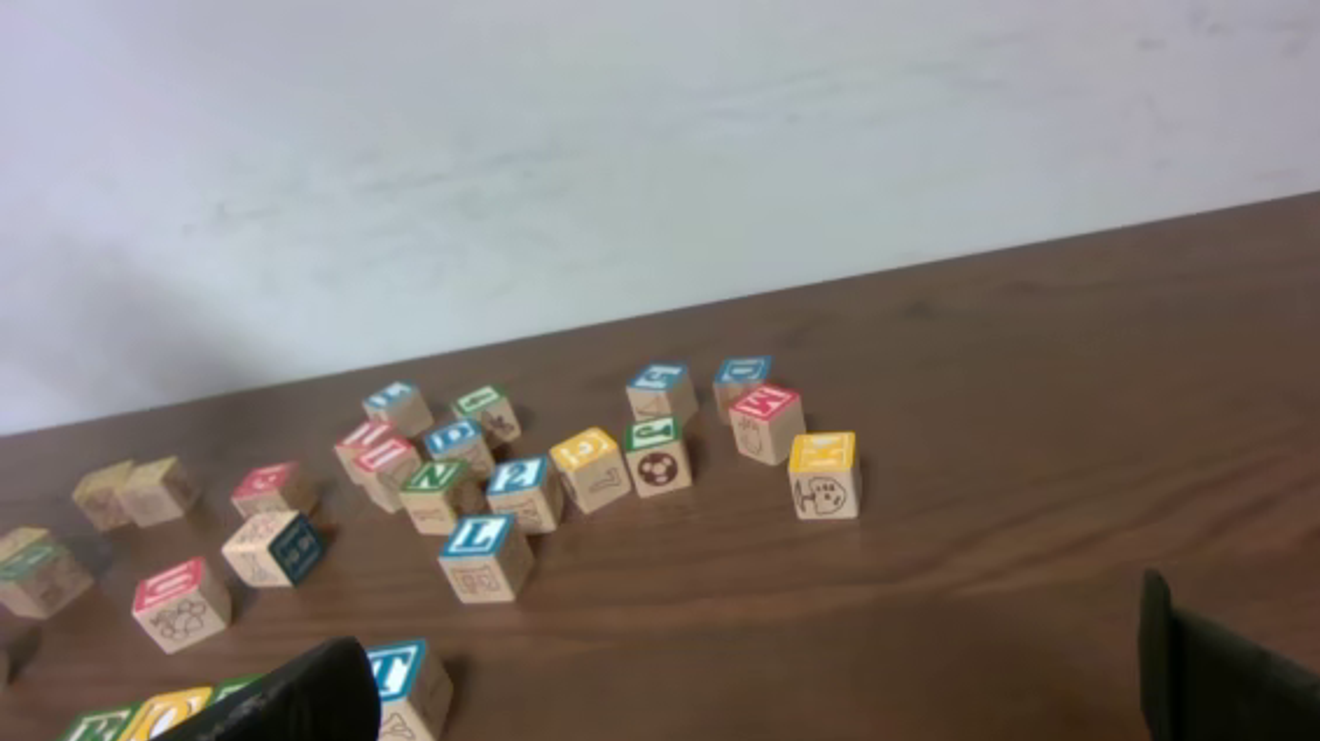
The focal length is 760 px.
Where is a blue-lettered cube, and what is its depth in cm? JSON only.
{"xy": [272, 550], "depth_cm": 39.4}
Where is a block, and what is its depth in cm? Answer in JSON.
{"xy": [183, 608], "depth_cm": 37.3}
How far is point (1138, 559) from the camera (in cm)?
31.1
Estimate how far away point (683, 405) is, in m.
0.466
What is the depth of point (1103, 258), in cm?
55.2
